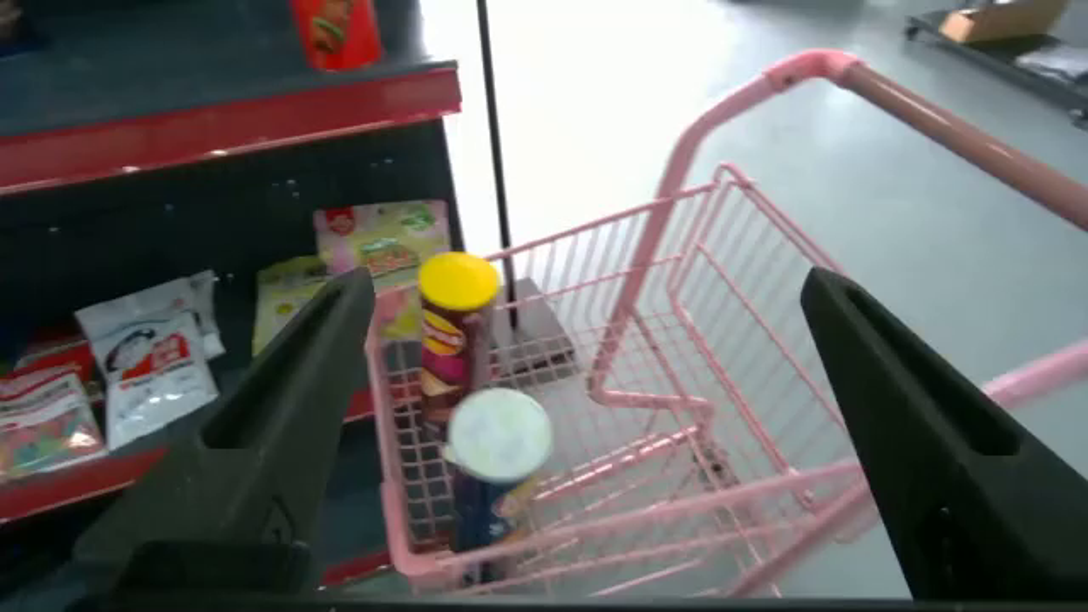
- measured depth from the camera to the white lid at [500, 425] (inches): 14
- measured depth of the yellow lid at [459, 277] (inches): 18
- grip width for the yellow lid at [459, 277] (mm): 64
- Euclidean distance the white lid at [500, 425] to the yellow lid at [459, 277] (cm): 15
